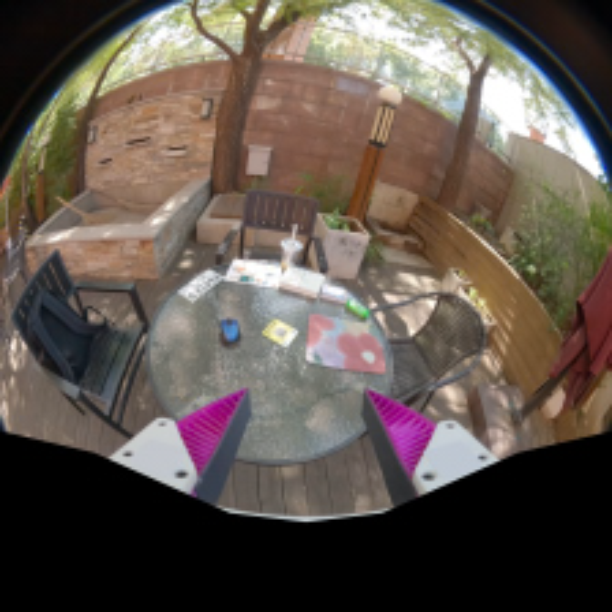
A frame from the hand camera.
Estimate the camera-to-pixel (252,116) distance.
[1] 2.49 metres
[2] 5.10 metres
[1]

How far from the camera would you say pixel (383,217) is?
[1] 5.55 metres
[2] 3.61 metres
[2]

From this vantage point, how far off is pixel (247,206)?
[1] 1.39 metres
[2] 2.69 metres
[1]

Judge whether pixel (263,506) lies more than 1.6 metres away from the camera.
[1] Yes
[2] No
[2]

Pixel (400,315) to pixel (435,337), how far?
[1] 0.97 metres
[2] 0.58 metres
[1]

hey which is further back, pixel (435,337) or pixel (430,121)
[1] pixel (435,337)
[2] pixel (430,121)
[2]

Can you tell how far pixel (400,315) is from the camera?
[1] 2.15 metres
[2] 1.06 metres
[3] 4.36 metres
[1]

